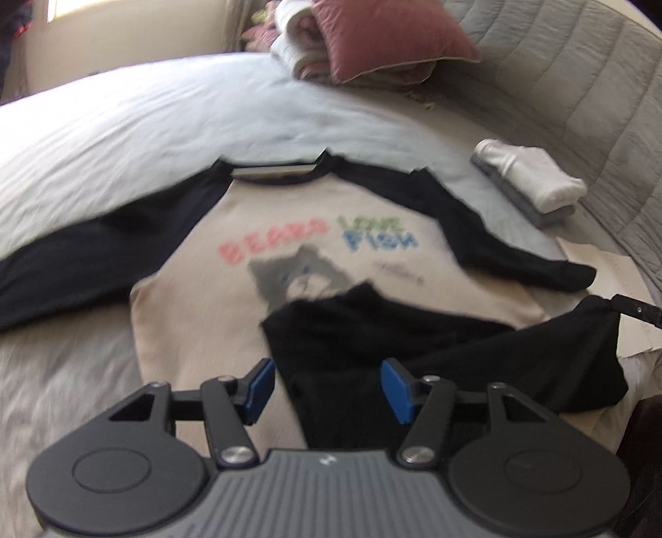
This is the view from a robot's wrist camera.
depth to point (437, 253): 12.3 in
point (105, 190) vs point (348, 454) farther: Point (105, 190)
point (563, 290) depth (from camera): 12.8 in
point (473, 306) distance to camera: 10.6 in
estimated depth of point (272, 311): 8.8 in
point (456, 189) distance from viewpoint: 17.4 in
